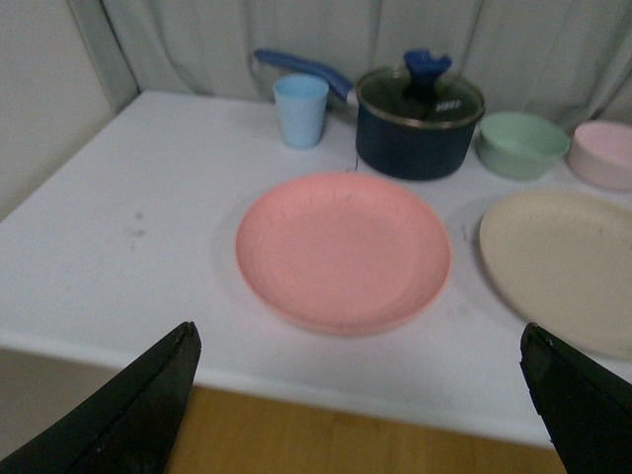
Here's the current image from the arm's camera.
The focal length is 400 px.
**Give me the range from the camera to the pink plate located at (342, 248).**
44.8 centimeters

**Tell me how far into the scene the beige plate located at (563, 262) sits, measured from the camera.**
43.2 centimeters

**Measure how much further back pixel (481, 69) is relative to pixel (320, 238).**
10.5 centimeters

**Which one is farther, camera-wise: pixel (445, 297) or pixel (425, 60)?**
pixel (425, 60)

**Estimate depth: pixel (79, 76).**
56.7 centimeters

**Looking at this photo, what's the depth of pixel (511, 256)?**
43.6 centimeters

